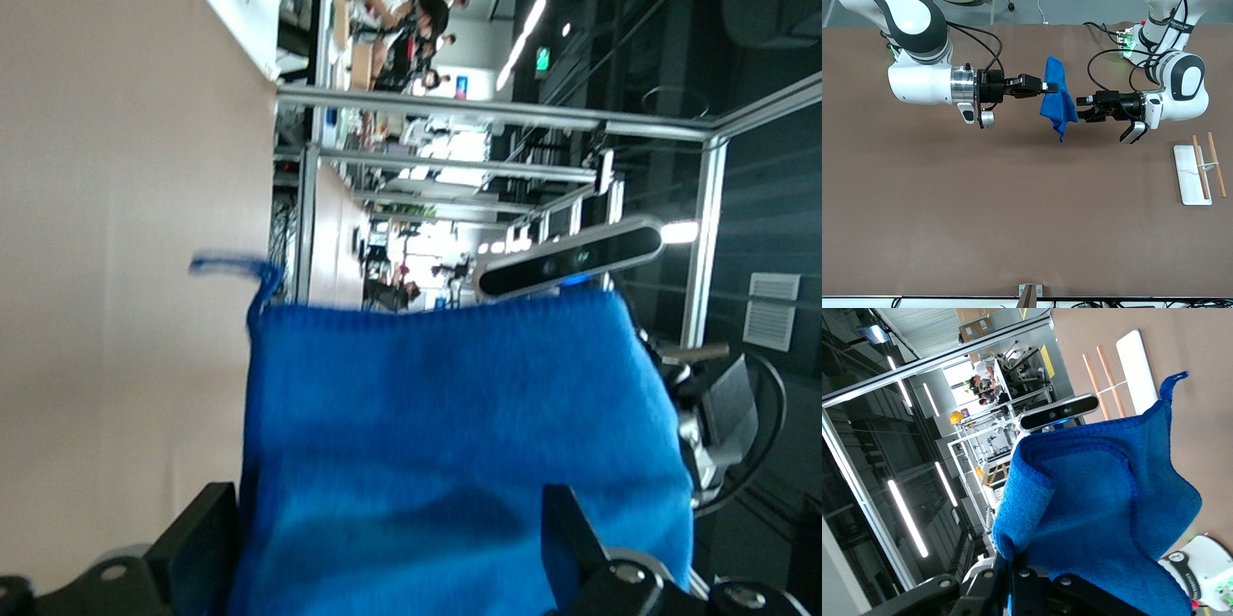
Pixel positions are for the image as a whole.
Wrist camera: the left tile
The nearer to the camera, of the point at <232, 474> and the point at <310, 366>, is the point at <310, 366>.
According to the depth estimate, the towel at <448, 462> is 16 cm from the camera.
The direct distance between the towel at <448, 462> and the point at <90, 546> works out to 72 cm.
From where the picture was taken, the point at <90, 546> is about 69 cm away.
